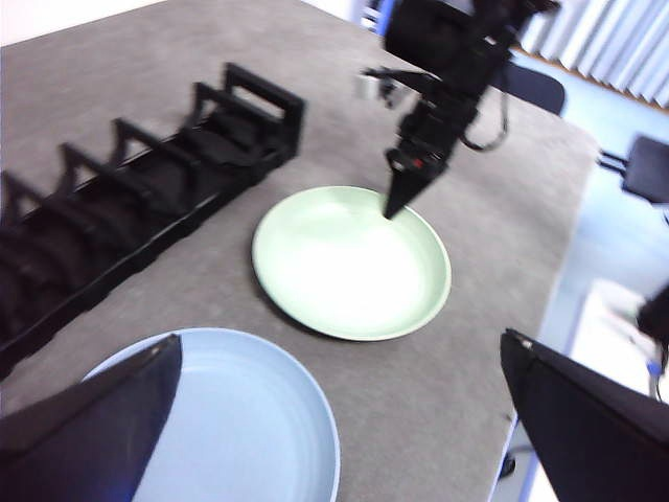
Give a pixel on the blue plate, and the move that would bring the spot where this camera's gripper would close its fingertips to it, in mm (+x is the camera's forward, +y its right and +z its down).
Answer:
(235, 419), offset (234, -82, 103)

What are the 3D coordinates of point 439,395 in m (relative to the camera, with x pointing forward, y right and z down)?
(0.418, 0.085, 0.127)

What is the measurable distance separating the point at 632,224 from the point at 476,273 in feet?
5.703

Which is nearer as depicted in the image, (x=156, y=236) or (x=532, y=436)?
(x=532, y=436)

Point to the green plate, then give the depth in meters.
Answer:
(349, 261), 0.509 meters

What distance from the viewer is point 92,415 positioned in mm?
76

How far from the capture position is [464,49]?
0.397m

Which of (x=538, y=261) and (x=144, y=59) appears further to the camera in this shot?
(x=144, y=59)

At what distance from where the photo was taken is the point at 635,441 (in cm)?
6.7

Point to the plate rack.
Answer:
(137, 194)

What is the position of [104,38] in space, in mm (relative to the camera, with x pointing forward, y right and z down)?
(726, -363, -325)

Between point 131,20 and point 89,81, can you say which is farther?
point 131,20

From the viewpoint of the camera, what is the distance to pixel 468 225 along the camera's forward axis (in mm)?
588

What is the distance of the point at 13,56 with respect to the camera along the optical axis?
648 millimetres

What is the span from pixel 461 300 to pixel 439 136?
17.2 centimetres

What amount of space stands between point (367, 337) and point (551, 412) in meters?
0.345

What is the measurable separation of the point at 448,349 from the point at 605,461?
1.284 ft

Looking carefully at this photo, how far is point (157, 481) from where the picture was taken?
3.68 inches

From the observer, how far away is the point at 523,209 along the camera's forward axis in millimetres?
631

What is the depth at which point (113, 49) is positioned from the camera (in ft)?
2.329
